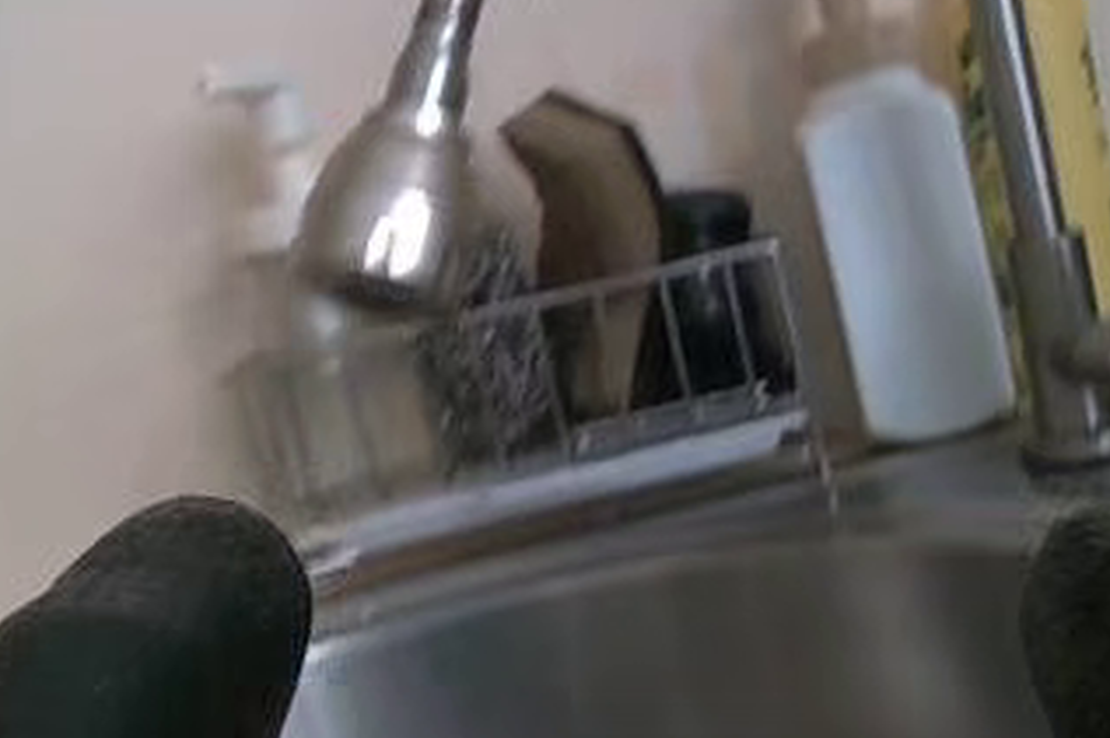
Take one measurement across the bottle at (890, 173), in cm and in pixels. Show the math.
Real size ≈ 5.2 cm
Edge pixels: (815, 191), (965, 157)
Size in pixels = √((965 - 815)² + (191 - 157)²) = 154 px
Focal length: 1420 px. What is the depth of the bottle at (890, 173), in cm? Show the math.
Depth = focal length · real size / size in pixels = 1420 · 5.2 / 154 = 47.9 cm
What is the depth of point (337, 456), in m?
0.52
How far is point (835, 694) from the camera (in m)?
0.44
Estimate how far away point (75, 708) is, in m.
0.07
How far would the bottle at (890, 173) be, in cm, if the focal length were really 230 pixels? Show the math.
Depth = focal length · real size / size in pixels = 230 · 5.2 / 154 = 7.8 cm
